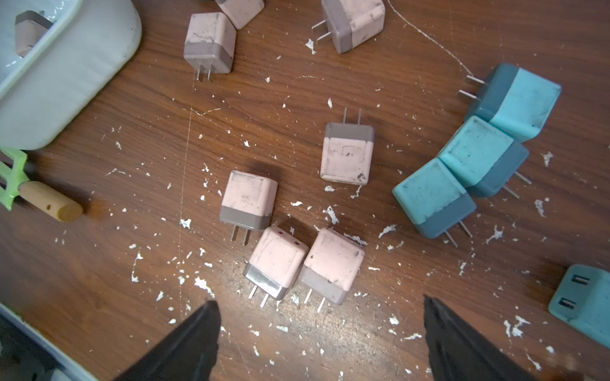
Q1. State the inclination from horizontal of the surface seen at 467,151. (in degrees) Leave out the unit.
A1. 2

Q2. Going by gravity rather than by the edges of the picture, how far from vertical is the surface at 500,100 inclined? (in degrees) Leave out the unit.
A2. 89

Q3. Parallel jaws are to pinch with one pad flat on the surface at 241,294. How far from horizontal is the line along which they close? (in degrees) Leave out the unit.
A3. 90

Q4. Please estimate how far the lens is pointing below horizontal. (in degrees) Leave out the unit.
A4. 76

